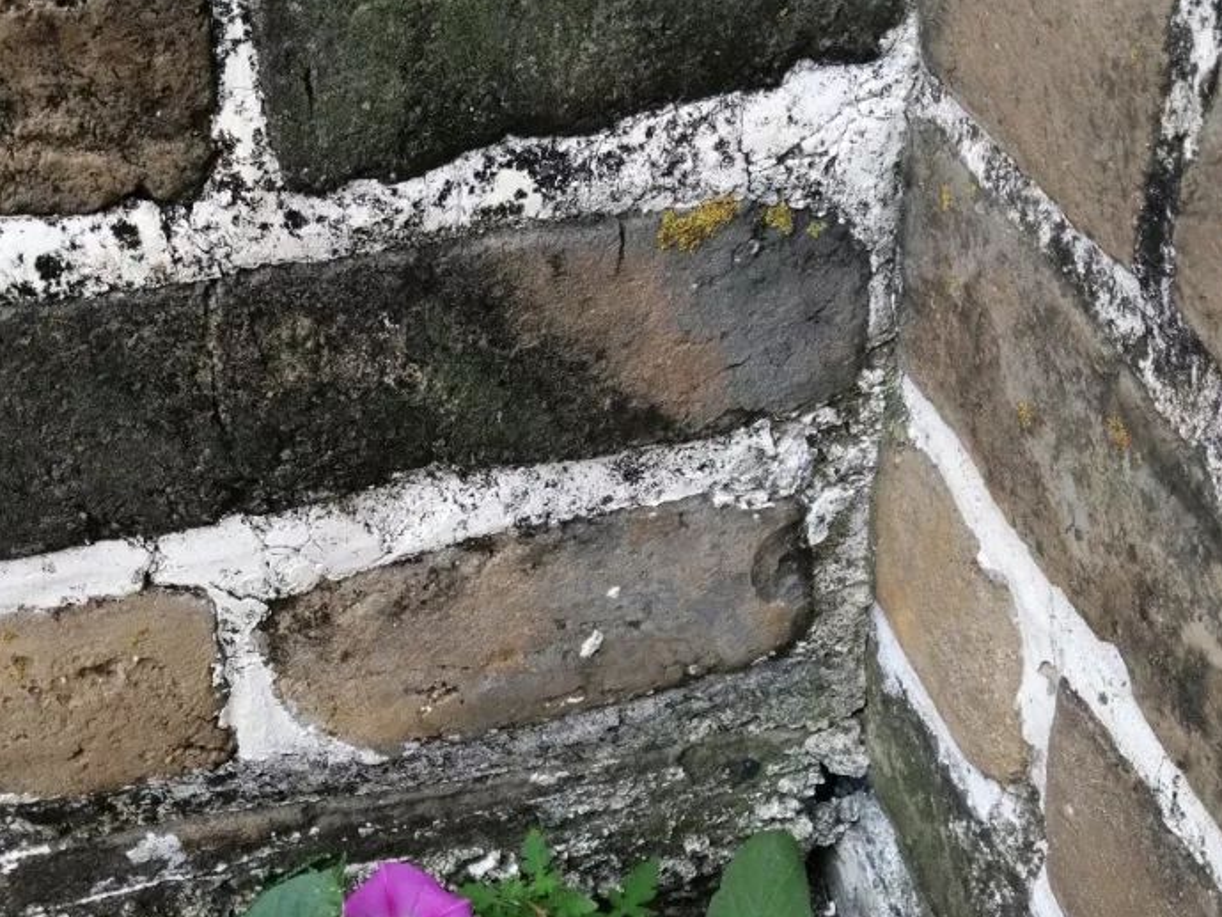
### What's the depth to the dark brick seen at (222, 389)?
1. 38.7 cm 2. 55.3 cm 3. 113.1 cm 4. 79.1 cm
4

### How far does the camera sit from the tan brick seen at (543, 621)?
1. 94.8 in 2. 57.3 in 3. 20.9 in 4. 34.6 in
4

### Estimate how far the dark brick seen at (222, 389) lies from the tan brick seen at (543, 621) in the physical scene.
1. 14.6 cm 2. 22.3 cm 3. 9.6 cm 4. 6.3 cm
1

